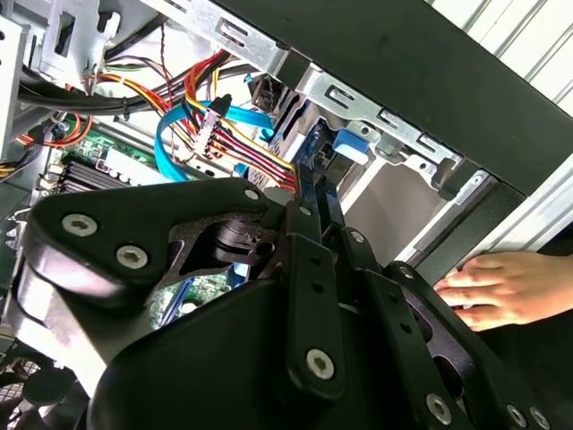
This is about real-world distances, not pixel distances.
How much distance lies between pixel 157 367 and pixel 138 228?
0.100 ft

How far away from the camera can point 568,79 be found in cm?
31.8

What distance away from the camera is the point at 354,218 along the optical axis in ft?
0.99

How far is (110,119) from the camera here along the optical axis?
29.8 cm

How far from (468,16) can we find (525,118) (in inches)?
7.56

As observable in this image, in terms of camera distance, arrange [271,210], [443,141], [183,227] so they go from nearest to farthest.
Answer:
1. [183,227]
2. [271,210]
3. [443,141]

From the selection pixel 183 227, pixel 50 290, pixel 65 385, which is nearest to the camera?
pixel 50 290

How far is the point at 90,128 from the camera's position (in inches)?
11.99

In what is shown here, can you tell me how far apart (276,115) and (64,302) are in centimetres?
20.9

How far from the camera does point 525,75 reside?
0.32 meters

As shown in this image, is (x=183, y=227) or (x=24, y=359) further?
(x=24, y=359)

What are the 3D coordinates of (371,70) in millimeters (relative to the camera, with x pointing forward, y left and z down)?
(133, -32, -54)

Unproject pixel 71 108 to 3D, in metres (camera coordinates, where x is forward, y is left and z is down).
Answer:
(0.223, 0.136, -0.067)

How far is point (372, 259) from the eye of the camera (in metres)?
0.12

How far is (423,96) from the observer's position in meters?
0.14

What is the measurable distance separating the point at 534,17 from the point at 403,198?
200mm

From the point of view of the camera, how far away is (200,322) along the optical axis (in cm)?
7.0

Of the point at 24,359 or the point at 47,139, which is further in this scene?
the point at 24,359

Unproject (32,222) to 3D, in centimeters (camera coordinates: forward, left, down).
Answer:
(6.5, 4.7, 0.2)

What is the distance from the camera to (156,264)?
71 mm

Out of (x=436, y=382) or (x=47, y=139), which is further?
(x=47, y=139)

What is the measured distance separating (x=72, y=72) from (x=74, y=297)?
0.729 ft

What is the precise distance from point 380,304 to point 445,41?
3.95 inches
